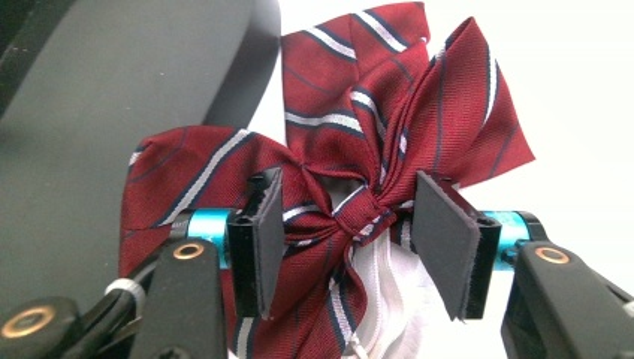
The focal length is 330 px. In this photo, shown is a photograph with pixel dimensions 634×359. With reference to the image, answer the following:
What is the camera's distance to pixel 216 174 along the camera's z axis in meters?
0.097

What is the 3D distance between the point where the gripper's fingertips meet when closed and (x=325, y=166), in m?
0.018

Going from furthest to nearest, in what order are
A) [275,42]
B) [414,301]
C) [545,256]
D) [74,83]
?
1. [74,83]
2. [275,42]
3. [414,301]
4. [545,256]

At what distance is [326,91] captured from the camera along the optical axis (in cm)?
12.8

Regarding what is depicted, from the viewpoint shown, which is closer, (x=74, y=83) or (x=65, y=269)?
(x=65, y=269)

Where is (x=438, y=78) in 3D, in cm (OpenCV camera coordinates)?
(3.3, -2.7, 8.7)

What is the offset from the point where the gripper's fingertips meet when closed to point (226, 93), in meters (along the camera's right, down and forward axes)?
(-0.043, -0.039, 0.005)

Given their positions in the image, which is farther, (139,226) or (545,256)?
(139,226)

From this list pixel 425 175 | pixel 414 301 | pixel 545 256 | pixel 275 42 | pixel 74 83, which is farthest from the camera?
pixel 74 83

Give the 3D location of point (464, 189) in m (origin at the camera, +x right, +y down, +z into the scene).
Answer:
(0.046, 0.003, 0.102)

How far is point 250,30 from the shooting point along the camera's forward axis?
0.120 m

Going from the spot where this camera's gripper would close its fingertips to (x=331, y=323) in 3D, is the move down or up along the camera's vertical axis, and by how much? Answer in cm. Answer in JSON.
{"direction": "down", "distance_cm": 3.3}

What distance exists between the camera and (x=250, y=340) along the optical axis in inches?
3.81

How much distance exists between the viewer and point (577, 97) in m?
0.118

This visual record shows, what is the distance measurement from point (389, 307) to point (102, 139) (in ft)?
0.490

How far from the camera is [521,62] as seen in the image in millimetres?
125

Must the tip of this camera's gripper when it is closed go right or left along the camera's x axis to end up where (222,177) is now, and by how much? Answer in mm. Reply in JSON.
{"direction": "left", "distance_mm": 38}

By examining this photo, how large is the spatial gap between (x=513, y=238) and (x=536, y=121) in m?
0.069

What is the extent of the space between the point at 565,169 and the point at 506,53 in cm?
5.0

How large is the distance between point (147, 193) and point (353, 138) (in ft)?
0.196

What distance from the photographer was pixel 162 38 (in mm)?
162

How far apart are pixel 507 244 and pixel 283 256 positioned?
0.058 metres

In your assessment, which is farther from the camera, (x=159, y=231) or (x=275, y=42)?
(x=275, y=42)

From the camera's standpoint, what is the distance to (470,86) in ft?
0.283

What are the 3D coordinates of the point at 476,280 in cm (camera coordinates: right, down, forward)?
(3.4, 2.2, 6.9)

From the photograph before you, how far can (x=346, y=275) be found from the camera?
0.317ft

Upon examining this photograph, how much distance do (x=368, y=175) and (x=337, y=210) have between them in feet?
0.045
